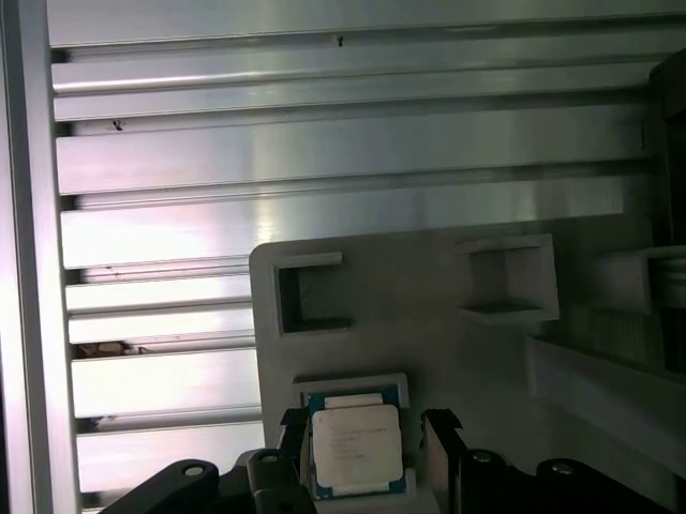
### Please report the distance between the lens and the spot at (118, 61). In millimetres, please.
226 millimetres

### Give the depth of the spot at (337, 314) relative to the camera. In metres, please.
0.221 metres

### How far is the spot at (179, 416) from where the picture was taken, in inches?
8.9 inches

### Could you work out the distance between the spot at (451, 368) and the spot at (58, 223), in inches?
8.8 inches

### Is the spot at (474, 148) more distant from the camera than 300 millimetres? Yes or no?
no

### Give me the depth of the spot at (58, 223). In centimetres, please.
22.4 centimetres

